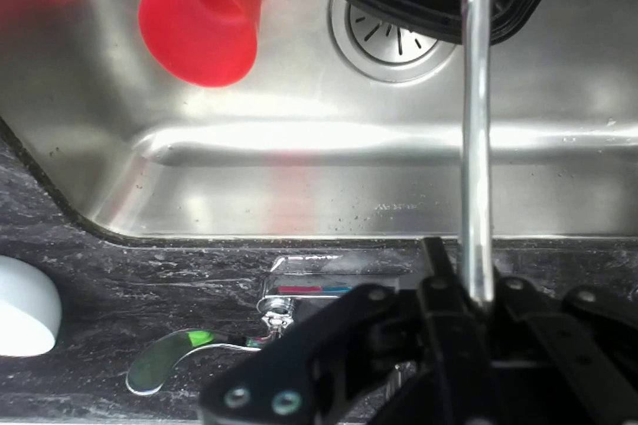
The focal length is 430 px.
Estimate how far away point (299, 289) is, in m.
0.395
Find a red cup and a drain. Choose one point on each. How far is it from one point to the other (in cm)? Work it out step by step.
Red cup: pixel (199, 33), depth ≈ 30.0 cm
Drain: pixel (396, 55), depth ≈ 39.2 cm
Gap across the image ≈ 14.1 cm
Depth gap = 39.2 − 30.0 = 9.2 cm
Distance = √(gap across the image² + depth gap²) = √(14.1² + 9.2²) = 16.8 cm
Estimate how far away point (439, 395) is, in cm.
7.8
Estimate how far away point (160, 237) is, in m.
0.381
